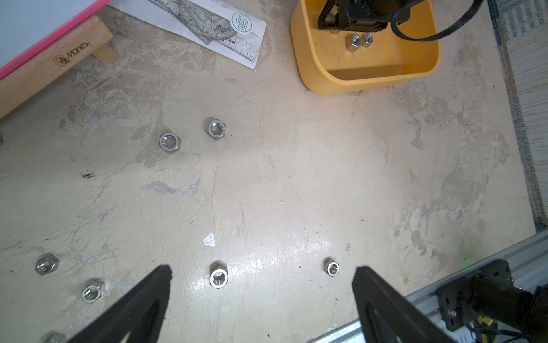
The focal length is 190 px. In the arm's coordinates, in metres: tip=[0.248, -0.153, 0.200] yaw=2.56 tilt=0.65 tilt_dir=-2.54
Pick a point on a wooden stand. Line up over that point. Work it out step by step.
Wooden stand: pixel (84, 41)
Where the gripper would land: (230, 221)
Offset right in the image ~ -0.155 m
Offset up in the image ~ 0.181 m
Image right, in the arm's axes = (cos(yaw), sin(yaw)) = (cos(2.56), sin(2.56)) = (-0.836, 0.549)
Image up, in the arm's axes = (-sin(yaw), cos(yaw)) = (-0.549, -0.836)
Move = offset right * image right + offset up * image up = -0.155 * (-0.836, 0.549) + 0.181 * (-0.549, -0.836) = (0.030, -0.236) m
Goal = tip + move = (0.248, -0.153) + (0.030, -0.236) = (0.278, -0.389) m
Length of the move = sqrt(0.030**2 + (-0.236)**2) = 0.238 m
Lined up already (within 0.02 m)? 0.238 >= 0.02, so no
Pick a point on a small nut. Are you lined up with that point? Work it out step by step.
Small nut: pixel (217, 272)
Where the gripper would land: (230, 221)
Offset right in the image ~ -0.015 m
Offset up in the image ~ -0.060 m
Image right, in the arm's axes = (cos(yaw), sin(yaw)) = (cos(2.56), sin(2.56)) = (-0.836, 0.549)
Image up, in the arm's axes = (-sin(yaw), cos(yaw)) = (-0.549, -0.836)
Move = offset right * image right + offset up * image up = -0.015 * (-0.836, 0.549) + (-0.060) * (-0.549, -0.836) = (0.045, 0.042) m
Goal = tip + move = (0.248, -0.153) + (0.045, 0.042) = (0.293, -0.111) m
Length of the move = sqrt(0.045**2 + 0.042**2) = 0.062 m
Lined up (within 0.02 m)? 0.062 >= 0.02, so no
